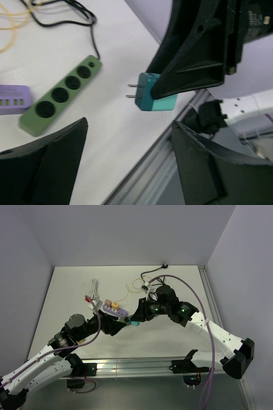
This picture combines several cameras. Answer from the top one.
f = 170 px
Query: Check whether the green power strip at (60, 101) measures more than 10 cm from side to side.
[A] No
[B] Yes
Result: [A] No
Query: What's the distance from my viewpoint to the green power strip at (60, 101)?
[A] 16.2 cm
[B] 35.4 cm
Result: [B] 35.4 cm
